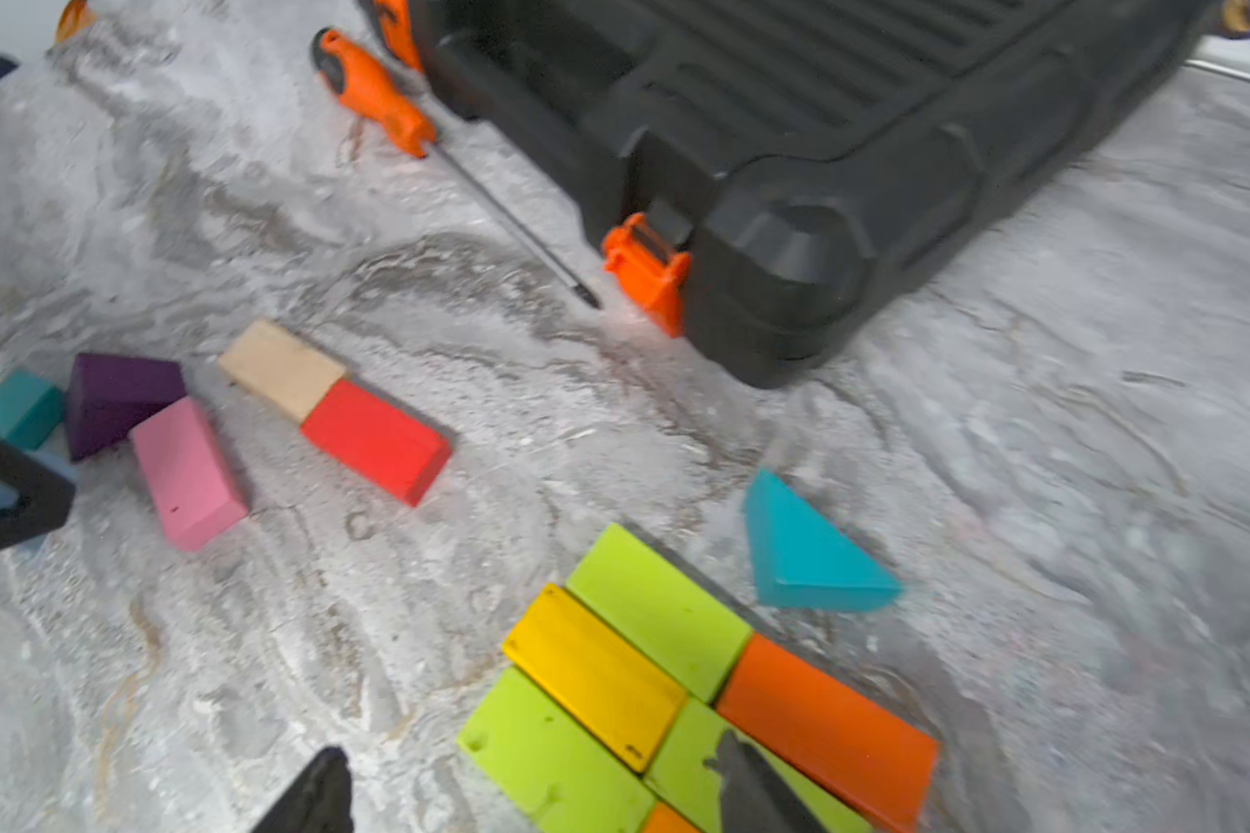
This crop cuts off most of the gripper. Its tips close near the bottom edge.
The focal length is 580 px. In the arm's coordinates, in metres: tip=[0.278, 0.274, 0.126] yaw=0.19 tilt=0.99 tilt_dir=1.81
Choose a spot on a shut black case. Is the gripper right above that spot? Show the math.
Shut black case: at (815, 74)
Going straight down, the gripper lands at: (564, 796)
Error right in the picture ≈ 0.104 m
Error up in the picture ≈ 0.229 m
Picture right, in the arm's axes = (cos(yaw), sin(yaw)) = (cos(0.19), sin(0.19)) = (0.982, 0.189)
Picture up, in the arm's axes = (-sin(yaw), cos(yaw)) = (-0.189, 0.982)
Move = error right × picture right + error up × picture up = 0.104 × (0.982, 0.189) + 0.229 × (-0.189, 0.982) = (0.059, 0.245) m
Target = tip + move = (0.278, 0.274) + (0.059, 0.245) = (0.337, 0.519) m
Distance to move = √(0.059² + 0.245²) = 0.252 m
Lined up (within 0.02 m)? 0.252 ≥ 0.02, so no
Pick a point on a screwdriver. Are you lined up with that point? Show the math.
Screwdriver: at (376, 105)
Going straight down, the gripper lands at: (564, 796)
Error right in the picture ≈ -0.105 m
Error up in the picture ≈ 0.327 m
Picture right, in the arm's axes = (cos(yaw), sin(yaw)) = (cos(0.19), sin(0.19)) = (0.982, 0.189)
Picture up, in the arm's axes = (-sin(yaw), cos(yaw)) = (-0.189, 0.982)
Move = error right × picture right + error up × picture up = -0.105 × (0.982, 0.189) + 0.327 × (-0.189, 0.982) = (-0.165, 0.301) m
Target = tip + move = (0.278, 0.274) + (-0.165, 0.301) = (0.113, 0.575) m
Distance to move = √((-0.165)² + 0.301²) = 0.343 m
Lined up (within 0.02 m)? 0.343 ≥ 0.02, so no
